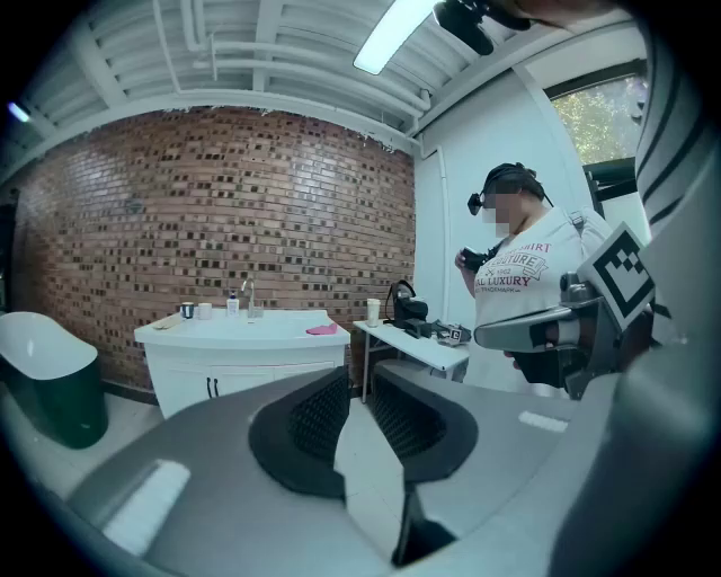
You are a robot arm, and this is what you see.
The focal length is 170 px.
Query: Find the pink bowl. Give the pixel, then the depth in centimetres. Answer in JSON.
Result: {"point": null, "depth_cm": null}
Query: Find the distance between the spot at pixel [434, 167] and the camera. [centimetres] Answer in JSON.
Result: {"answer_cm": 138.1}
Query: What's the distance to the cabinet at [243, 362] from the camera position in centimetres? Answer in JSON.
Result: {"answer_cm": 62.6}
